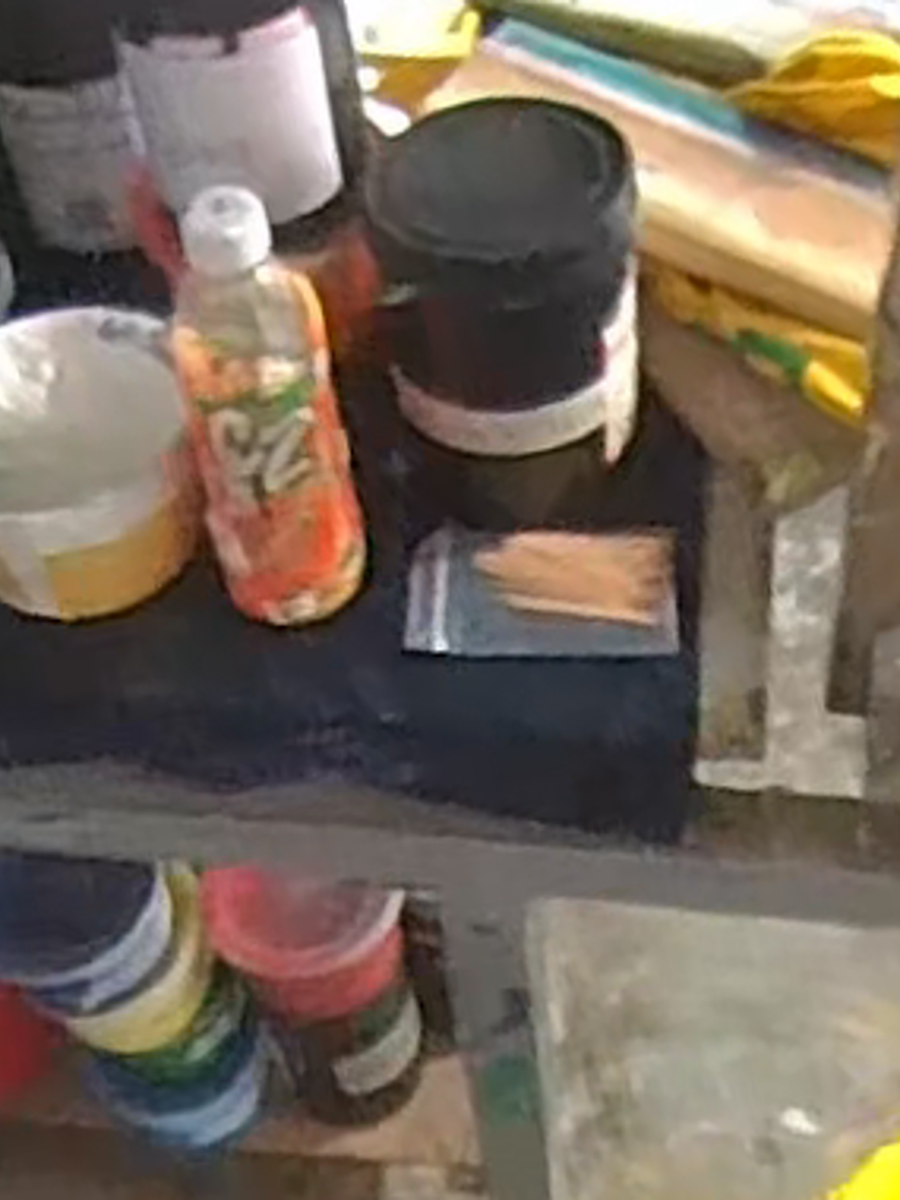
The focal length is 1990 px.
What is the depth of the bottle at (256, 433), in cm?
80.7
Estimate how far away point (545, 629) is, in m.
0.87
